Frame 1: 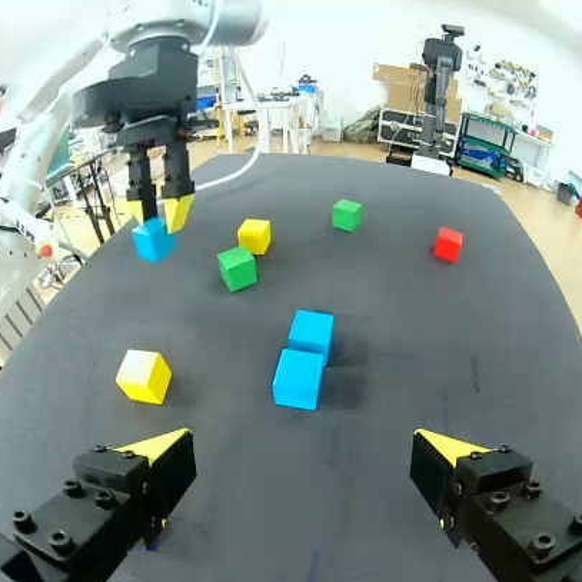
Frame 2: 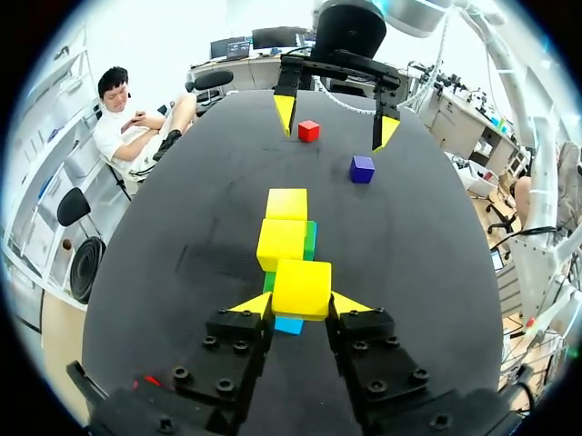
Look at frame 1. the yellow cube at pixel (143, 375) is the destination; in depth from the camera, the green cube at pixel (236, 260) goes closer
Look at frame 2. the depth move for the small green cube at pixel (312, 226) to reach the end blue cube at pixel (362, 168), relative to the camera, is farther
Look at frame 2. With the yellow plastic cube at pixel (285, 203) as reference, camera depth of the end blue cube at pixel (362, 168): farther.
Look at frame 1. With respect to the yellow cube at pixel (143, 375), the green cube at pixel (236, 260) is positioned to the right in the frame.
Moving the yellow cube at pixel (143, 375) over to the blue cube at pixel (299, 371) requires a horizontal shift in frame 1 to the right.
